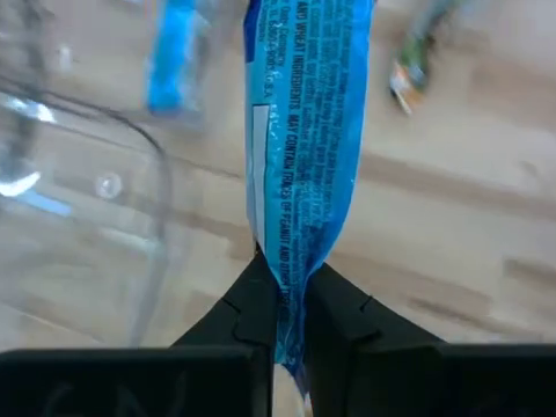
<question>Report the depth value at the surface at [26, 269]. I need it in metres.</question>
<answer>0.29 metres</answer>
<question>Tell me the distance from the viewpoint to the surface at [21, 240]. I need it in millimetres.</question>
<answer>287 millimetres</answer>
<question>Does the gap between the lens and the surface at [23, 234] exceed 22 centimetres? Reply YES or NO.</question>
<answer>YES</answer>
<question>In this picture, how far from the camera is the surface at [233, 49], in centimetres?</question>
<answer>28 centimetres</answer>
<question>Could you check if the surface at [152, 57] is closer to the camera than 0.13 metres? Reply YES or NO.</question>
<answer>NO</answer>
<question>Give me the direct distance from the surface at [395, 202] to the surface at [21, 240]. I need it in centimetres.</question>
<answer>29 centimetres</answer>
